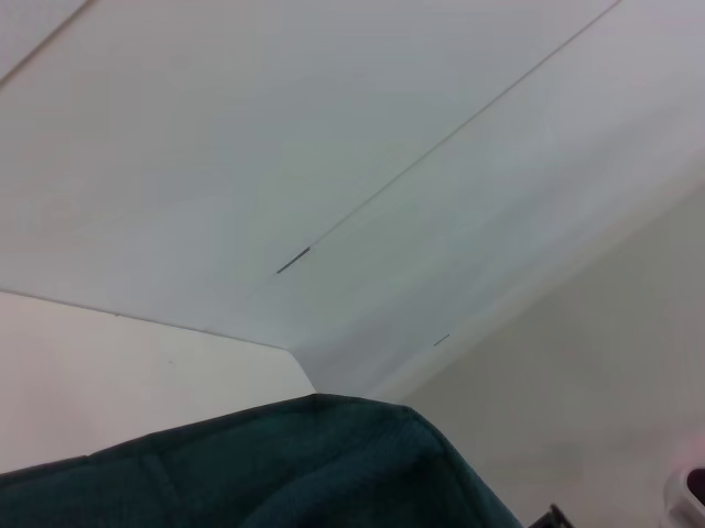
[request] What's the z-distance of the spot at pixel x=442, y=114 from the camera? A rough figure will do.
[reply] 61 centimetres
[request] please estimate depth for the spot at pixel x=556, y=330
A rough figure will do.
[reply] 160 centimetres
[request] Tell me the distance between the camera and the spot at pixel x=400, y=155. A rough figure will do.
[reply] 63 centimetres
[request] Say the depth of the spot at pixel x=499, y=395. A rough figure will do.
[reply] 161 centimetres
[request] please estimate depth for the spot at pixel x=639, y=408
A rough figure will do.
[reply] 154 centimetres
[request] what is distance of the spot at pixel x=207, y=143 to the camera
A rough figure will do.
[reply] 47 centimetres
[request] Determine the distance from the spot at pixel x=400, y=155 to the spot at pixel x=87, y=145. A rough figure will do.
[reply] 31 centimetres
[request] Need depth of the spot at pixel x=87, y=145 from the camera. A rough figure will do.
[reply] 41 centimetres
